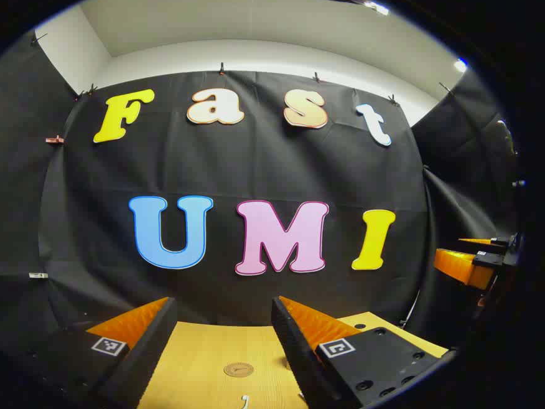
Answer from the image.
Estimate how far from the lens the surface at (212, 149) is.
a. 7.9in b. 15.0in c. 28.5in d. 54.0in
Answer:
c. 28.5in
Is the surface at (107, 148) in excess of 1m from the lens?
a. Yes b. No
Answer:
b. No
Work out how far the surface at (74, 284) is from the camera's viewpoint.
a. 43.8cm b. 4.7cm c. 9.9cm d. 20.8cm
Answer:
a. 43.8cm
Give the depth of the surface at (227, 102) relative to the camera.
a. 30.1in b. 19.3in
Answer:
a. 30.1in
